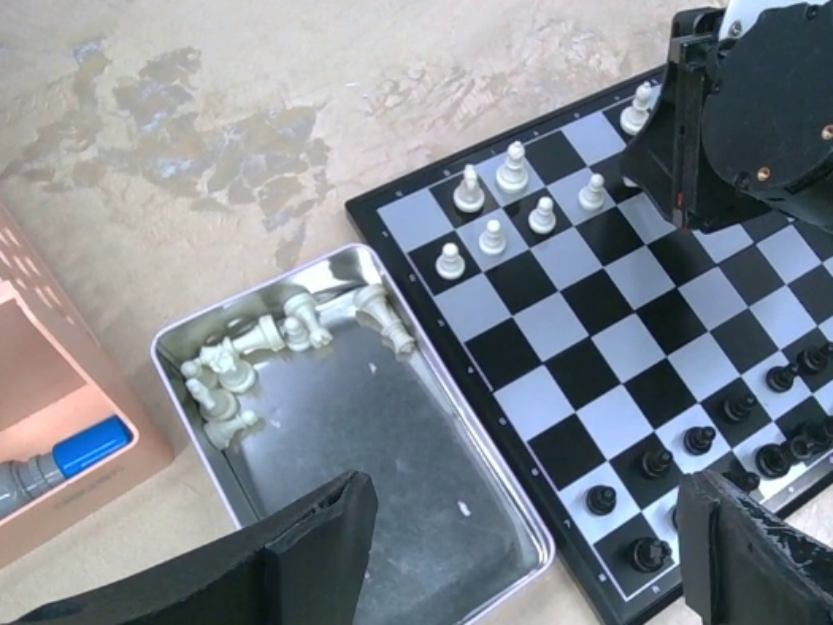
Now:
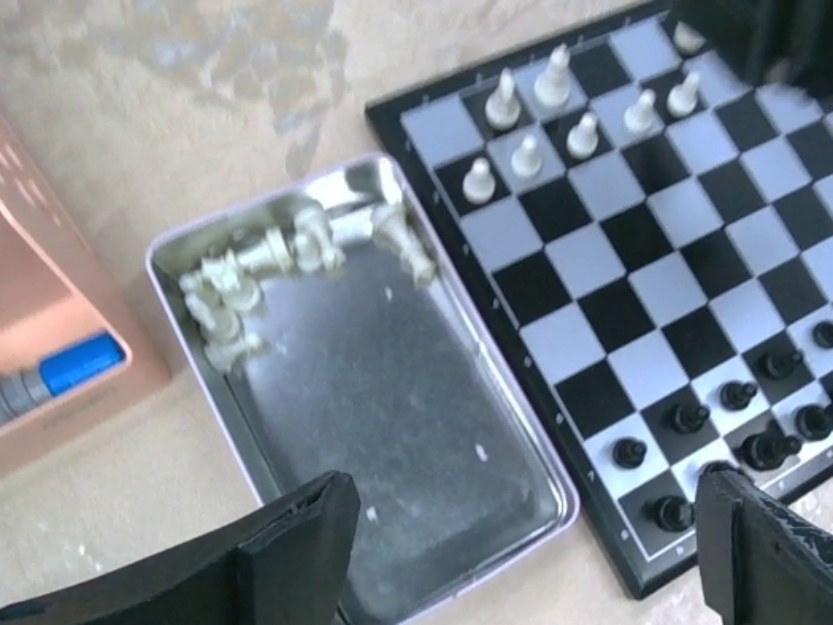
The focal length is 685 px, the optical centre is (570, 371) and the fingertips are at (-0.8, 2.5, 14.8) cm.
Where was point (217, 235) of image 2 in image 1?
[214, 323]
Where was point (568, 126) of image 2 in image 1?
[528, 208]
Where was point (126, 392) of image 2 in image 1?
[132, 471]
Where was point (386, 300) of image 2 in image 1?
[370, 373]
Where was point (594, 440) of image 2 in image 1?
[568, 490]
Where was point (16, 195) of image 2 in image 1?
[36, 300]
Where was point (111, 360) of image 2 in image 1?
[120, 441]
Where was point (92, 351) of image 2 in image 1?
[102, 434]
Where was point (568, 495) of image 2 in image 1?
[547, 543]
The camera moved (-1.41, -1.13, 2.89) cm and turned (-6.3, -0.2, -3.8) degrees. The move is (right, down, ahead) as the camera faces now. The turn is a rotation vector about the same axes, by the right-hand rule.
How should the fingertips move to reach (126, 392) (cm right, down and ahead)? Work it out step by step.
In image 1: (132, 471)
Lens distortion: small
With the camera's turn undone = (132, 471) rotated by (6.3, 0.2, 3.8) degrees = (136, 366)
Shift in y = 366 − 392 = -26 px
Pixels from centre = 366 − 371 = -5 px
Depth = (focal length × move down − pixels from centre × move ahead) / shift = (685 × (-1.13) − (-5) × 2.89) / (-26) = (-774.05 − (-14.45)) / (-26) = -759.6 / (-26) = 29.2 cm
Right of the camera ≈ -19.2 cm
Down from the camera ≈ 0.9 cm
Offset = (right, down, depth) − fingertips = (-19.2, 0.9, 29.2) − (-0.8, 2.5, 14.8) = (-18.4, -1.6, 14.4) cm
Would the fingertips close on that exact spot? no
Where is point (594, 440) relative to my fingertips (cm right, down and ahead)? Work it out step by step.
In image 1: (568, 490)
Lens distortion: small
With the camera's turn undone = (568, 490) rotated by (6.3, 0.2, 3.8) degrees = (565, 413)
Shift in x = 565 − 594 = -29 px
Pixels from centre = 565 − 570 = -5 px
Depth = (focal length × move right − pixels from centre × move ahead) / shift = (685 × (-1.41) − (-5) × 2.89) / (-29) = (-965.85 − (-14.45)) / (-29) = -951.4 / (-29) = 32.8 cm
Right of the camera = (x − centre x) × depth / focal length = (594 − 570) × 32.8 / 685 = 1.1 cm
Down from the camera = (y − centre y) × depth / focal length = (440 − 371) × 32.8 / 685 = 3.3 cm
Offset = (right, down, depth) − fingertips = (1.1, 3.3, 32.8) − (-0.8, 2.5, 14.8) = (1.9, 0.8, 18.0) cm
Would the fingertips close on that exact spot? no
